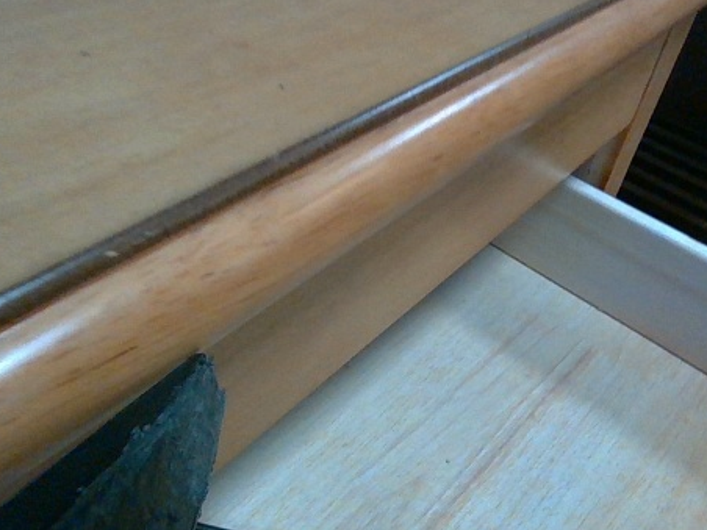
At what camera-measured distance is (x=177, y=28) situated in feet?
0.496

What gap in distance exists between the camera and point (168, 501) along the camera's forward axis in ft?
0.286

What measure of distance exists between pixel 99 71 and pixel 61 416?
0.075m

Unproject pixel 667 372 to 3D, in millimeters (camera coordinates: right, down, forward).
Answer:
(156, 54, 300)

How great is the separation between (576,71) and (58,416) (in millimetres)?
157

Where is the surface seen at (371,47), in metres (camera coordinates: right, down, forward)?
(0.005, -0.054, 0.153)

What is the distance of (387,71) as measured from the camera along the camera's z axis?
14.5 centimetres

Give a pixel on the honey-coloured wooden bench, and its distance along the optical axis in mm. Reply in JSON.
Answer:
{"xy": [138, 25], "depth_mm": 151}

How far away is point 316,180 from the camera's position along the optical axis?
12.0 cm

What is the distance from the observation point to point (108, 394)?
0.100 metres

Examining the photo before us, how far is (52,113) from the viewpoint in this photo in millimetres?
122

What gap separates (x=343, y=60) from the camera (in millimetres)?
147

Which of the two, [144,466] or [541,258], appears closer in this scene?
[144,466]

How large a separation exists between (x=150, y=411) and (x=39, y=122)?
65 millimetres

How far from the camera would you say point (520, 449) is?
0.269 m

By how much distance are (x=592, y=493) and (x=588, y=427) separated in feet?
0.104

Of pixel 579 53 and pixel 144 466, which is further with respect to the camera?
pixel 579 53

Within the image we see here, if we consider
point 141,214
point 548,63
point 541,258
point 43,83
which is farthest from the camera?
point 541,258
